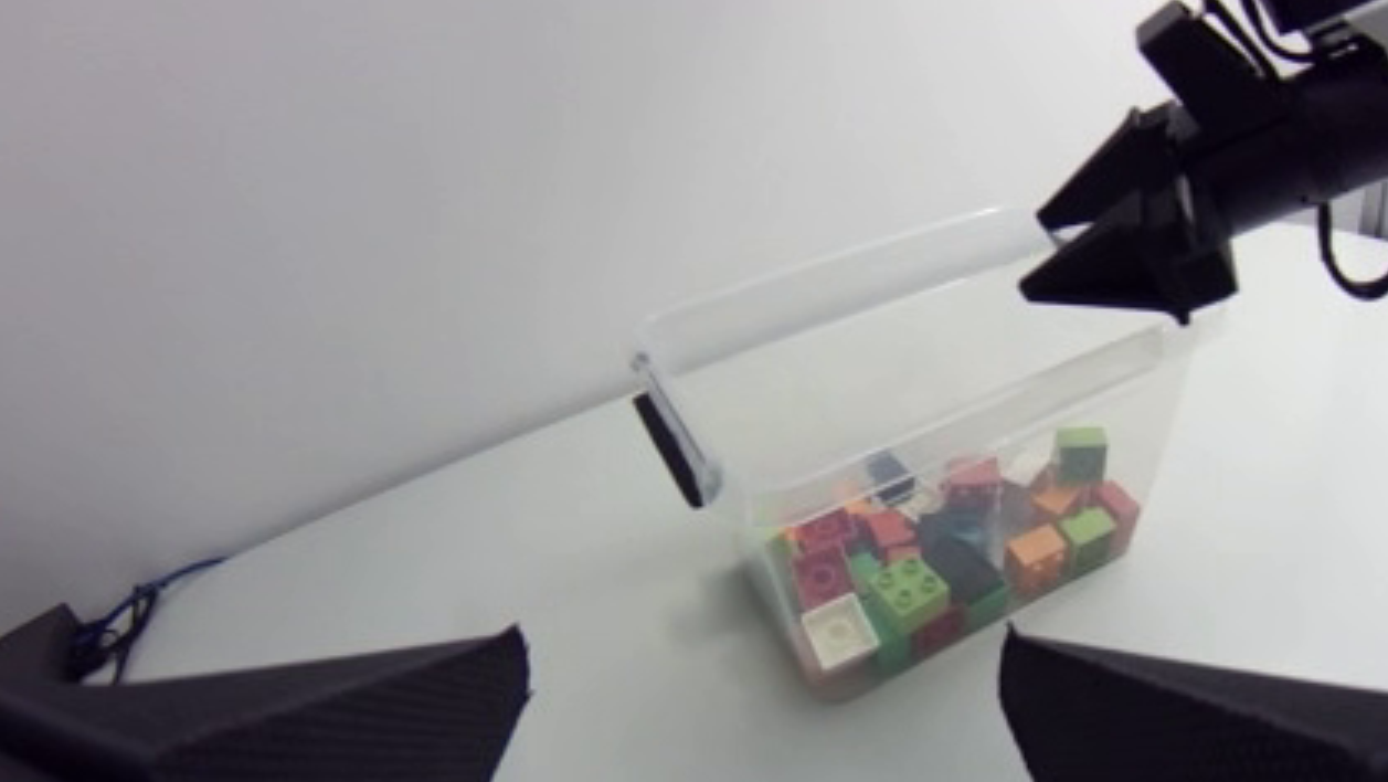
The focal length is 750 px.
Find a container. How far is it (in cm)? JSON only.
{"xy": [899, 515], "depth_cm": 32.1}
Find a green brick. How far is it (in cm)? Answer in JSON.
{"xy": [1091, 528], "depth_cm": 39.8}
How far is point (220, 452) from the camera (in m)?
0.576
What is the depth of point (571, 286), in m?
0.645
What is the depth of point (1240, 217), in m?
0.272
